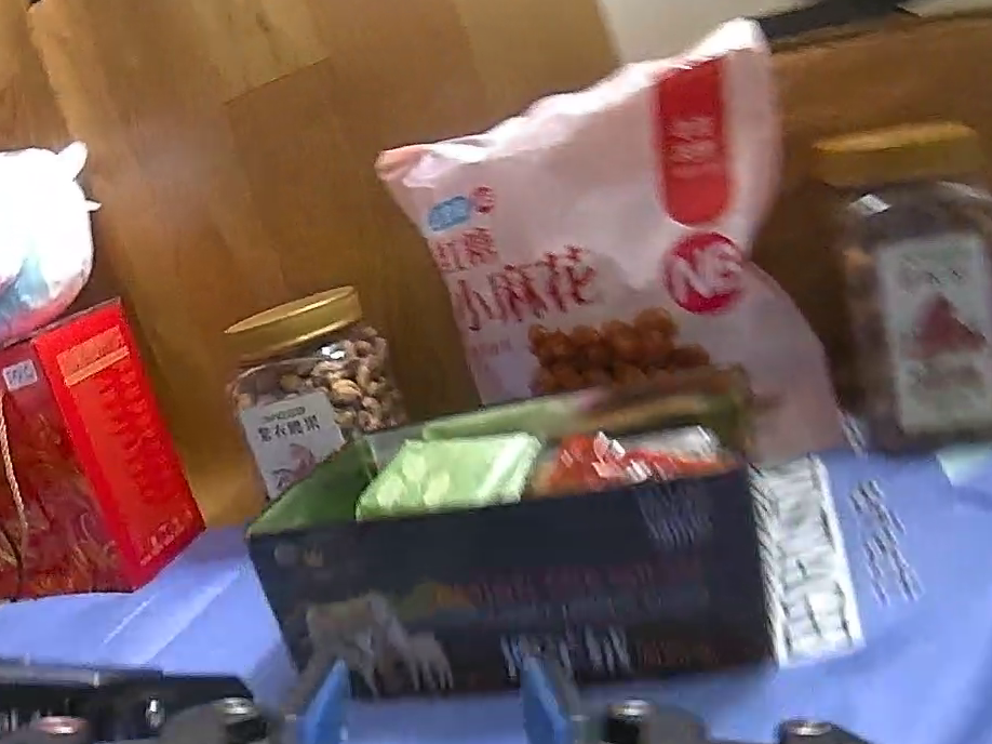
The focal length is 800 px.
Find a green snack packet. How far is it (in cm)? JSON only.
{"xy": [460, 474], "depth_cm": 35.7}
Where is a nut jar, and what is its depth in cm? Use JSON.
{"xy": [310, 385], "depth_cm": 47.7}
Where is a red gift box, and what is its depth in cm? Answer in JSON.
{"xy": [76, 483], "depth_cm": 51.9}
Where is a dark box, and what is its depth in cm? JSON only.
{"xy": [622, 581], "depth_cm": 26.4}
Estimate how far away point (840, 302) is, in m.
0.396
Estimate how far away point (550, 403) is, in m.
0.382
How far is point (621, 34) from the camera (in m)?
0.417
